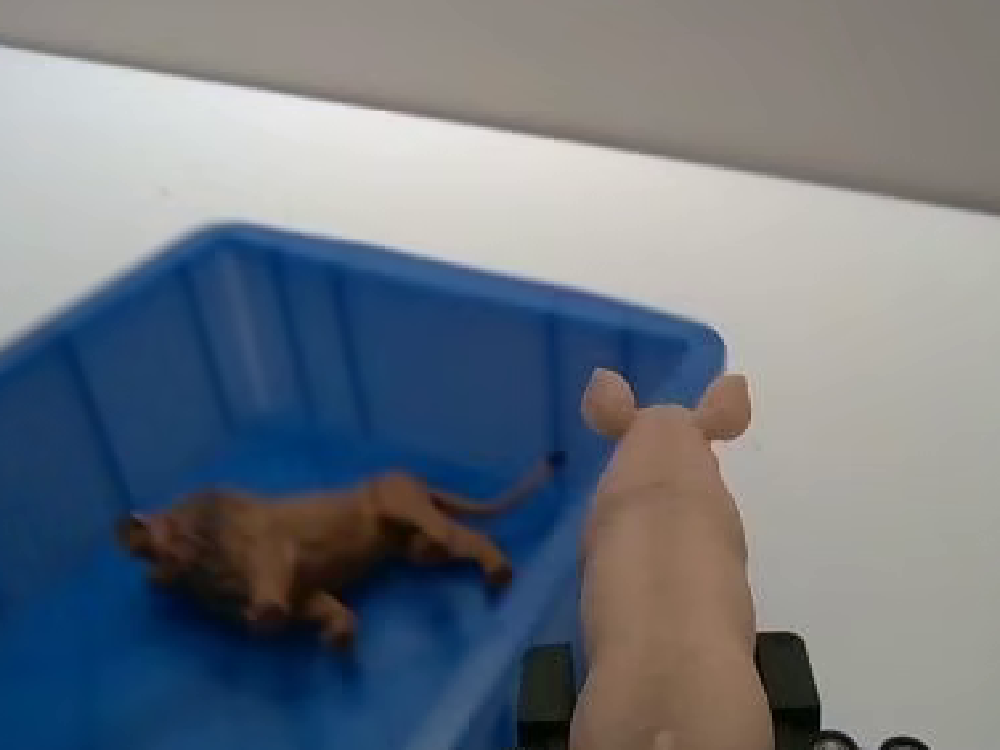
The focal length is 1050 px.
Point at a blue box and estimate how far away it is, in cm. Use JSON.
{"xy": [425, 274], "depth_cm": 30.8}
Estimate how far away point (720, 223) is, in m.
0.49
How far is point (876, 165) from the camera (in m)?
0.52
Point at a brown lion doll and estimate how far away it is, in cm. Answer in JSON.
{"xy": [309, 539], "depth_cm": 28.8}
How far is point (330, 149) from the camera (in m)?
0.56
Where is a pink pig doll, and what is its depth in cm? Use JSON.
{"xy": [667, 624], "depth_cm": 15.8}
